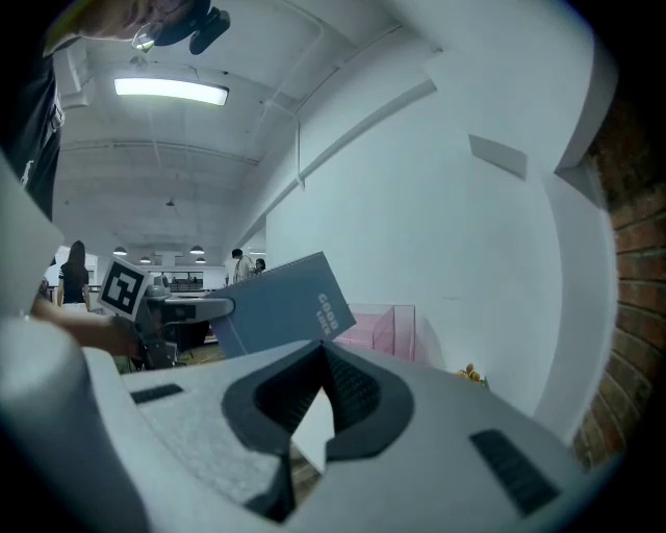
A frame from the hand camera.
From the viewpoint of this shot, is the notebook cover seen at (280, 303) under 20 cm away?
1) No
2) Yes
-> 1)
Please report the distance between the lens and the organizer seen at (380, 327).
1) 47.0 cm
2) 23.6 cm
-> 1)
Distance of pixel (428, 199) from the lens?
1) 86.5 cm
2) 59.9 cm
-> 2)
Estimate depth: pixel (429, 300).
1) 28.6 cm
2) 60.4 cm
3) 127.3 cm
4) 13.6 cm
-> 2)
